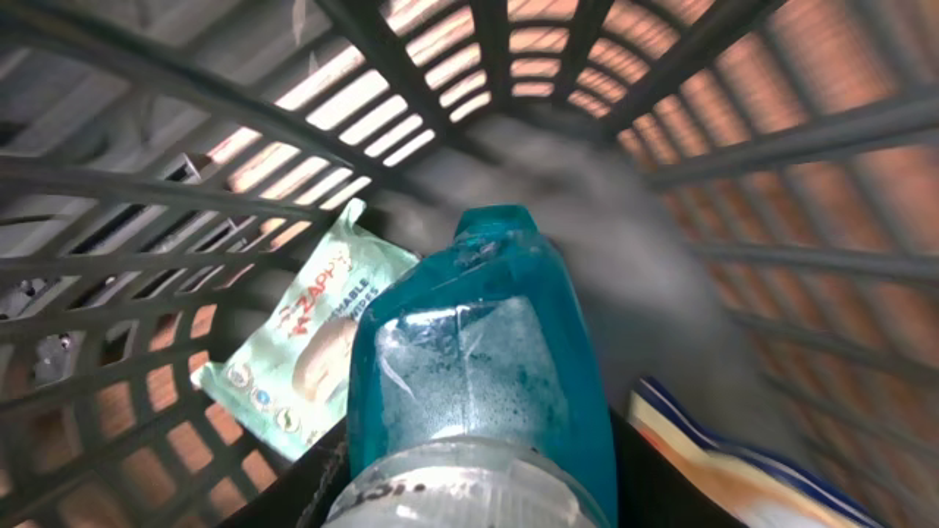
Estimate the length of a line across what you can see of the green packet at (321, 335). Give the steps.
Physical size ≈ 11.3 cm
Opposite edges: (242, 423), (401, 248)
Apparent size = √((401 − 242)² + (423 − 248)²) = 236 px
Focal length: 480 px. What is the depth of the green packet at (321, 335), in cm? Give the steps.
Depth = focal length × physical size / apparent size = 480 × 11.3 / 236 = 23.0 cm
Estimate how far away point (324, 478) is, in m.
0.083
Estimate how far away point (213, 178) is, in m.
0.136
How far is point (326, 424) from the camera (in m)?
0.222
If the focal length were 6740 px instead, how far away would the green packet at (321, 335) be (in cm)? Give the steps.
Depth = focal length × physical size / apparent size = 6740 × 11.3 / 236 = 322.7 cm
